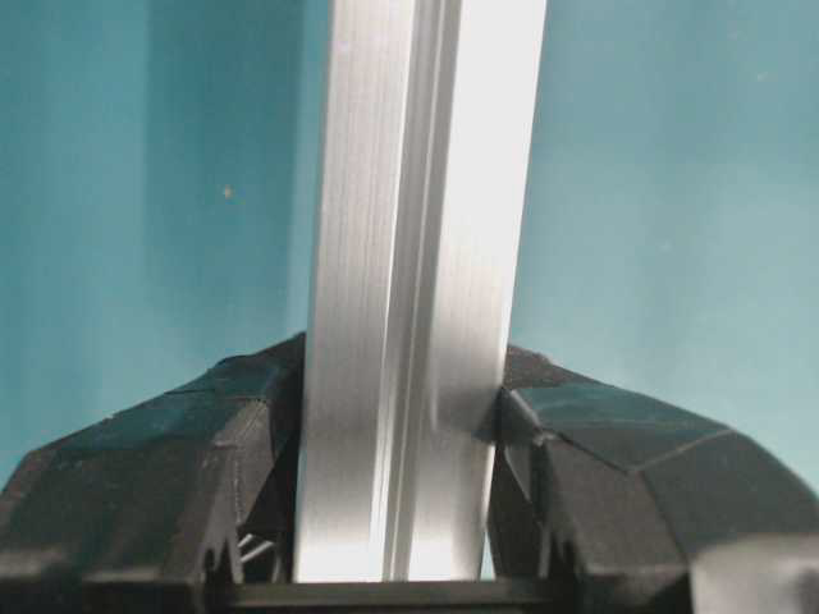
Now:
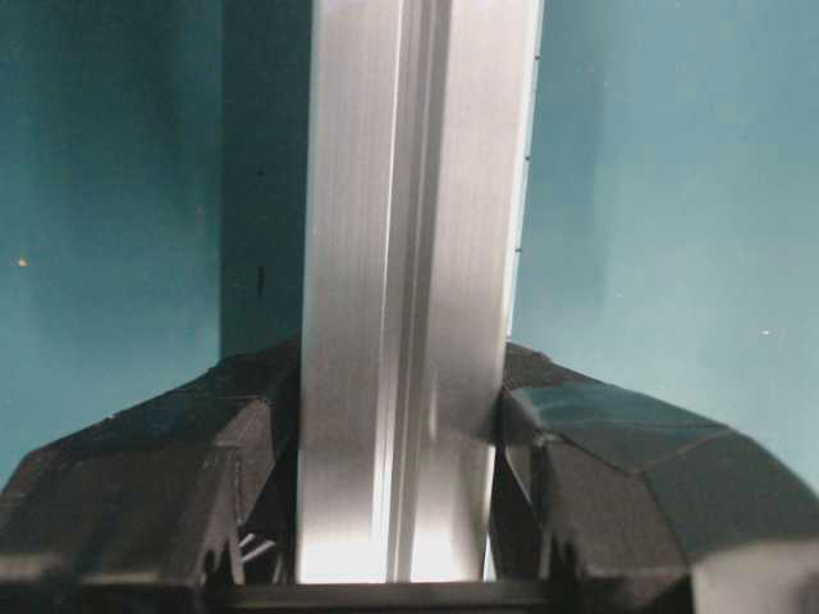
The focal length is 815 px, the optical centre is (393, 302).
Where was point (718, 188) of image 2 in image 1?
[638, 188]
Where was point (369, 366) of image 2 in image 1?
moved
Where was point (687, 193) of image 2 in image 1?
[620, 191]
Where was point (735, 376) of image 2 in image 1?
[647, 301]
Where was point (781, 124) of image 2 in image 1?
[674, 153]
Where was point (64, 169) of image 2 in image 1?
[261, 164]
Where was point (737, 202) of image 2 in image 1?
[649, 197]
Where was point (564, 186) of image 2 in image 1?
[549, 184]
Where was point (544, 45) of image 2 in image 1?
[539, 103]
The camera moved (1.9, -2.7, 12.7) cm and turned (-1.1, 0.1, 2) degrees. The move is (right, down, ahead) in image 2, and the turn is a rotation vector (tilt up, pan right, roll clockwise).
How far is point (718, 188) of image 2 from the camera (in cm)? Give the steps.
Match in image 1: (638, 188)
Lens distortion: small
Without the rotation = (638, 188) rotated by (1.1, -0.1, -2) degrees = (633, 164)
Parallax in x = 633 − 718 = -85 px
Pixels from centre = 633 − 393 = 240 px
Depth = (focal length × move right − pixels from centre × move ahead) ÷ parallax = (815 × 1.9 − 240 × 12.7) ÷ (-85) = (1548.5 − 3048) ÷ (-85) = -1499.5 ÷ (-85) = 17.6 cm
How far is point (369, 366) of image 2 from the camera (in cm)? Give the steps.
Match in image 1: it moved, so can't triangulate
Depth ≈ 11.8 cm
